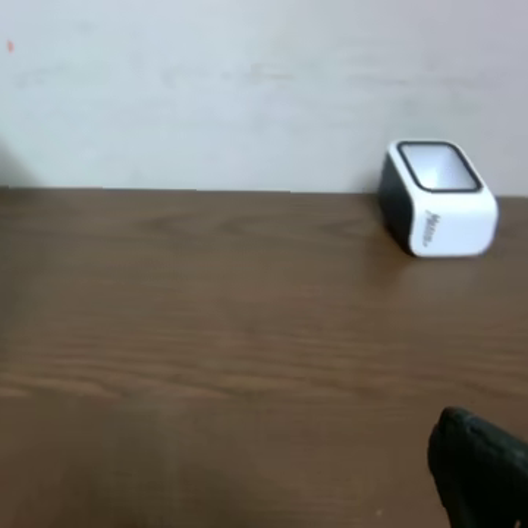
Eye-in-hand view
[request] The white glowing scanner at [436, 197] — how far ahead of the fingertips along the approach axis?
Options: 56.5 centimetres | 23.7 centimetres | 15.3 centimetres | 36.6 centimetres
[reply] 36.6 centimetres
[request] lateral offset of the white glowing scanner at [436, 197] from the gripper fingers?
Options: left: 22.6 centimetres | right: 22.6 centimetres
[reply] right: 22.6 centimetres
